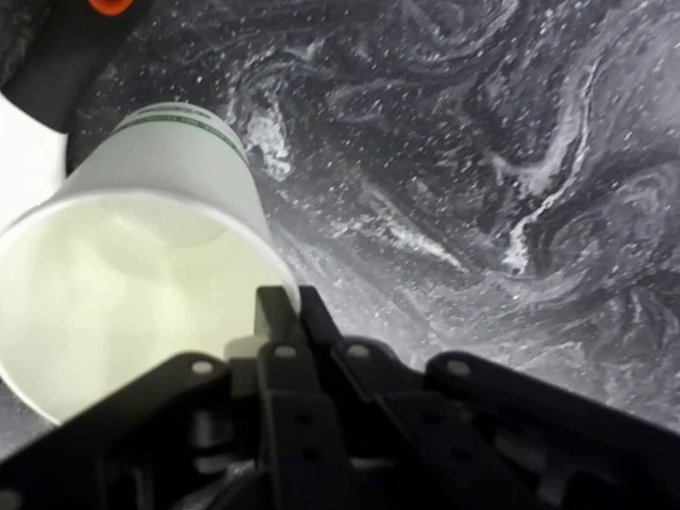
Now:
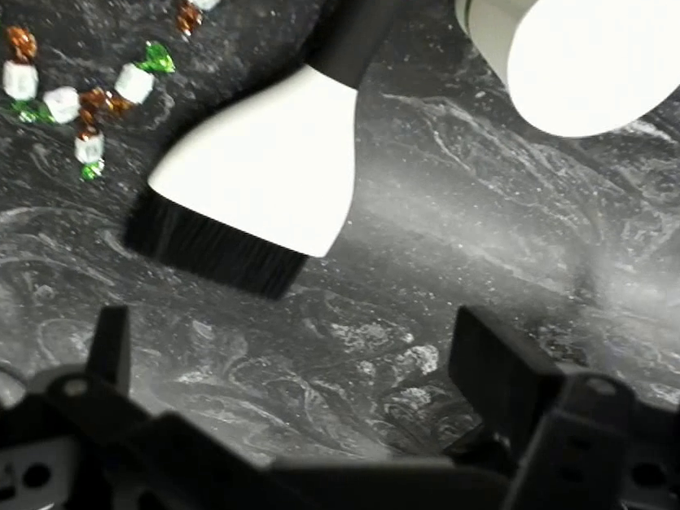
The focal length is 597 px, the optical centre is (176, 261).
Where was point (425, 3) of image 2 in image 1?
[165, 43]
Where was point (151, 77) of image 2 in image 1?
out of view
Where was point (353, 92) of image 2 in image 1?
[59, 136]
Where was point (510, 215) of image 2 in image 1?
hidden
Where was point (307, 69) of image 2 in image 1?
out of view
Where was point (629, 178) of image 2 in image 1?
[411, 305]
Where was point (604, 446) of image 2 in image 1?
on the gripper
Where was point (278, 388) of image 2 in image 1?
hidden
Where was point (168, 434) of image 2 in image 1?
on the gripper
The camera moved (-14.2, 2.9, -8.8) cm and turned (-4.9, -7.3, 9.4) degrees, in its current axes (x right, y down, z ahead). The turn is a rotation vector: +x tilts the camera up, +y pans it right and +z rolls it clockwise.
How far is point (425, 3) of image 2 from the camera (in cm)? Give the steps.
Match in image 1: (165, 43)
Lens distortion: small
Without the rotation = (165, 43) rotated by (4.9, 7.3, -9.4) degrees = (201, -19)
Parallax in x = 201 − 425 = -224 px
Pixels from centre = 201 − 176 = 25 px
Depth = (focal length × move right − pixels from centre × move ahead) / parallax = (597 × (-14.2) − 25 × (-8.8)) / (-224) = (-8477.4 − (-220)) / (-224) = -8257.4 / (-224) = 36.9 cm
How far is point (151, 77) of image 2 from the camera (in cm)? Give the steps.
Match in image 1: out of view, so can't triangulate
Depth ≈ 38.7 cm
